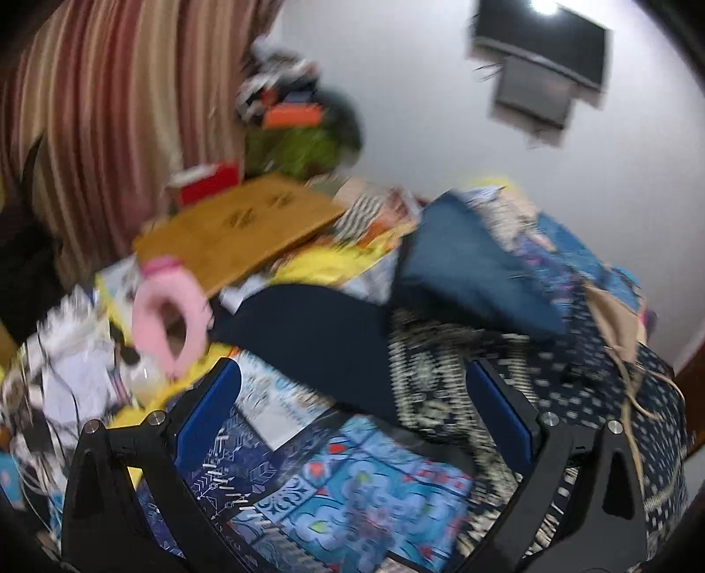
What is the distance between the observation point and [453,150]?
1.26m

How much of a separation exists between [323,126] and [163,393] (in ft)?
4.76

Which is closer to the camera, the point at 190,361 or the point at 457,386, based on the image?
the point at 457,386

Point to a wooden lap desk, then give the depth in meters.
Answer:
(238, 229), 0.560 meters

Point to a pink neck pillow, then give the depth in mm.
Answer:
(172,318), 400 mm

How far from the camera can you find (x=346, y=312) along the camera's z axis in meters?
0.32

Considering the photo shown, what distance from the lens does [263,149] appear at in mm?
1296

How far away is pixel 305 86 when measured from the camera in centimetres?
109.9

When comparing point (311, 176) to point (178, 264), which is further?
point (311, 176)

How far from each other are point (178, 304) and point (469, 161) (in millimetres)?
1435

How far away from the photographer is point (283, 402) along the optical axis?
253 mm

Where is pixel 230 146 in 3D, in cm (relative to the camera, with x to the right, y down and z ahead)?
(-70.9, -79.7, 130.8)

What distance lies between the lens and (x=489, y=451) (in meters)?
0.21

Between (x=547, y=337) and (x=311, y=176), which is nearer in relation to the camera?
(x=547, y=337)

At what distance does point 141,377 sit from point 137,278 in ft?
1.22

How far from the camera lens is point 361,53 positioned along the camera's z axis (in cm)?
115.2

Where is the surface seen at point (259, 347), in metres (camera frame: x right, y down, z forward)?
(-0.102, 0.069, 0.279)

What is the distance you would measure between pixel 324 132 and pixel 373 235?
34.94 inches

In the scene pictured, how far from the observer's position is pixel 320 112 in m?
1.18
